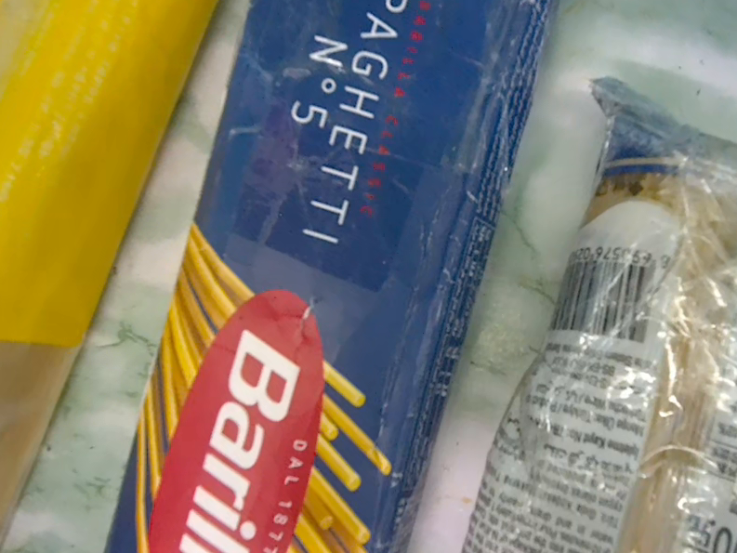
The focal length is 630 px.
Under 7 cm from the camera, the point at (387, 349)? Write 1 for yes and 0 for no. 0
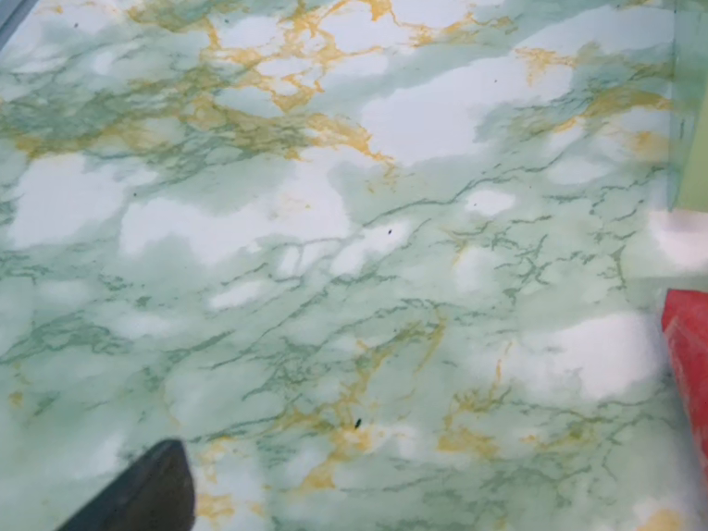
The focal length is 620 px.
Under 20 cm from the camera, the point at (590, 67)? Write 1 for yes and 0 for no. 0
